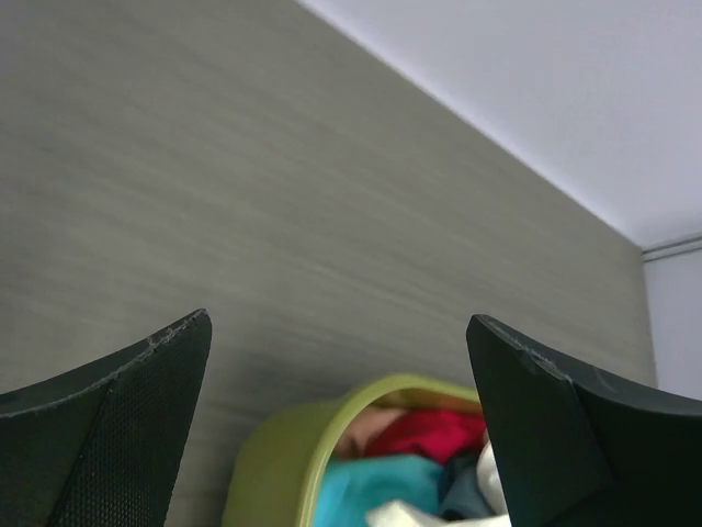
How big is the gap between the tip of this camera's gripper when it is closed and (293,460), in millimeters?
124

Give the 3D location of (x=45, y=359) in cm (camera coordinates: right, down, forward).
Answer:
(-21.1, 6.4, 29.3)

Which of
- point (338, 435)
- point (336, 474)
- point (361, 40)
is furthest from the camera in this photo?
point (361, 40)

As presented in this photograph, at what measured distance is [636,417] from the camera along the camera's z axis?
0.064 meters

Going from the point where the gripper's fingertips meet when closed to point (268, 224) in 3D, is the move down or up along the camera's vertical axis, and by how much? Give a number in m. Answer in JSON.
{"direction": "up", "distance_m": 0.058}

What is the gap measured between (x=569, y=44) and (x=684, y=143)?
28.1 cm

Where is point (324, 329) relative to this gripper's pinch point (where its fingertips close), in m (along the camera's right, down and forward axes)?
(-0.024, 0.044, 0.273)

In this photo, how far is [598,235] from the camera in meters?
0.794

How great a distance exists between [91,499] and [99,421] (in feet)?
0.045

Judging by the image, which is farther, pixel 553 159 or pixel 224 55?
pixel 553 159

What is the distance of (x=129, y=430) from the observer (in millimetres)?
90

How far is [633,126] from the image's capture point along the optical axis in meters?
0.644

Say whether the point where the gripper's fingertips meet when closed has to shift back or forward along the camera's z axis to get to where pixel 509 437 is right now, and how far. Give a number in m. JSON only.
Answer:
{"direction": "back", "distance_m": 0.038}

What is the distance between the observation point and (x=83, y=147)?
0.342m

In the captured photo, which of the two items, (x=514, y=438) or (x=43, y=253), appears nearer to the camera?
(x=514, y=438)

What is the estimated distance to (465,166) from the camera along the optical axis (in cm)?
61.8

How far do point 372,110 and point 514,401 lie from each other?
0.490 m

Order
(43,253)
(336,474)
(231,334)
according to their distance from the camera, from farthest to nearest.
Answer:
(231,334), (43,253), (336,474)

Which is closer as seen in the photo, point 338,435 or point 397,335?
point 338,435

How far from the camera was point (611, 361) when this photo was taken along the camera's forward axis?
27.76 inches

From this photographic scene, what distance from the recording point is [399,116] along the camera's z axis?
1.857 feet

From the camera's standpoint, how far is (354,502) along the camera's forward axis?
0.250 m

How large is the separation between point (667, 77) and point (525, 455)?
2.185ft

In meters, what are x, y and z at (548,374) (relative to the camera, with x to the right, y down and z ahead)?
(0.041, 0.023, 0.090)

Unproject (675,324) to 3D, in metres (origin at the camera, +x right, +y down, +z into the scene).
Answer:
(0.639, 0.116, 0.842)

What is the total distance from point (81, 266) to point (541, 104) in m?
0.622

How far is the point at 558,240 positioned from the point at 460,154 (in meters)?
0.239
